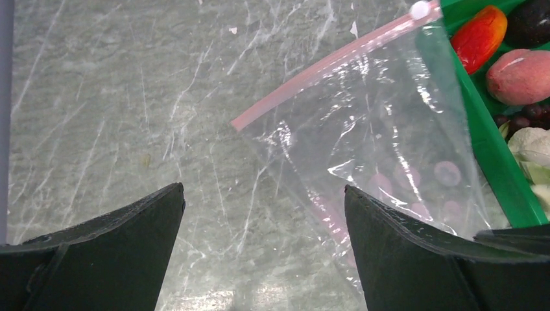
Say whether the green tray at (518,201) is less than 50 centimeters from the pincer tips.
Yes
